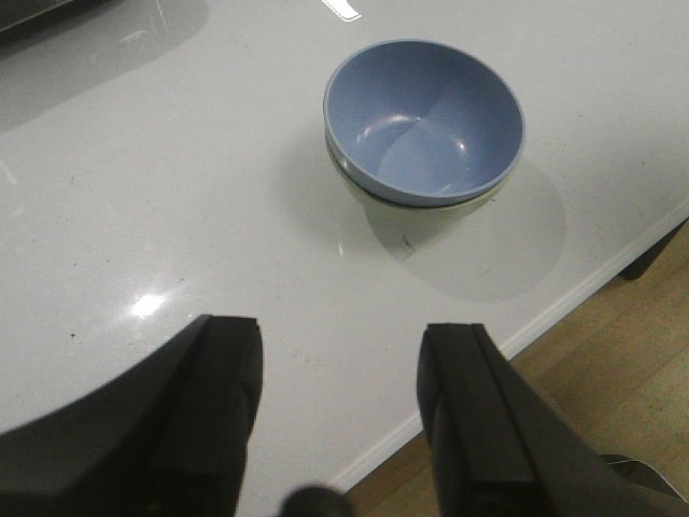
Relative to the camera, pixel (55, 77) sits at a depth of 48.5 cm.
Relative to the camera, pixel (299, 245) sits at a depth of 38.5 cm.
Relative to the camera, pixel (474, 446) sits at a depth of 7.8 cm.
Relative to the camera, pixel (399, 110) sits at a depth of 40.6 cm.
